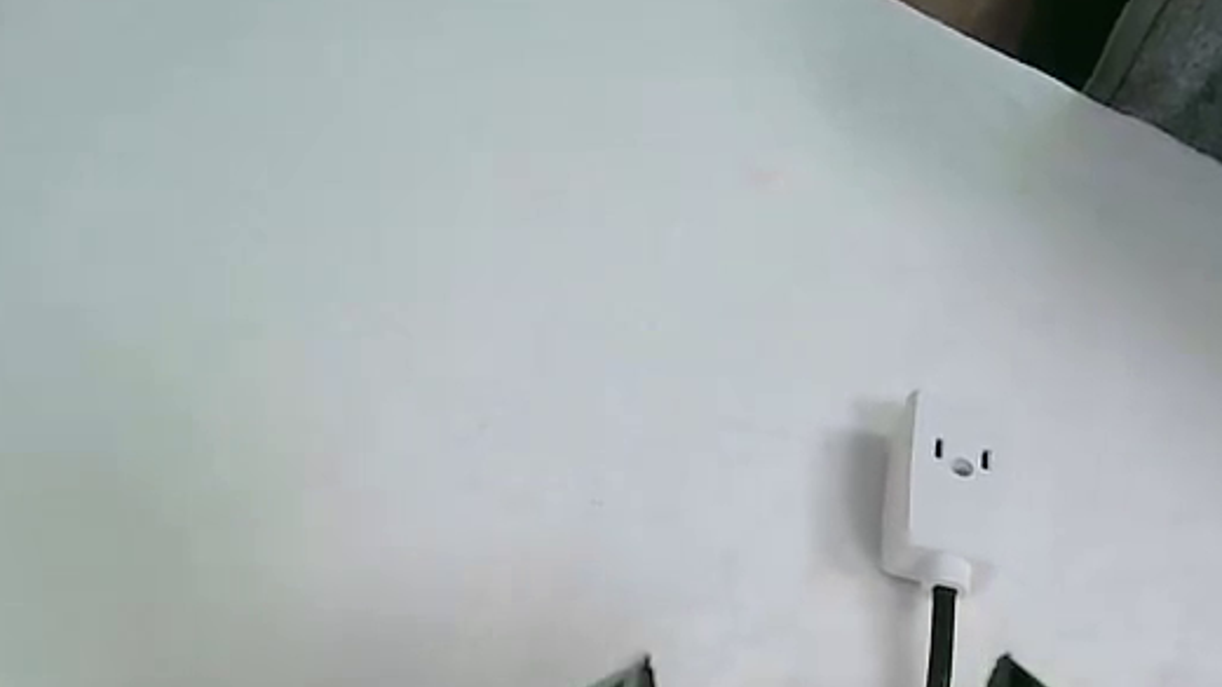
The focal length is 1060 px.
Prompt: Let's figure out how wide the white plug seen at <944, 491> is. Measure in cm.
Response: 2.5 cm

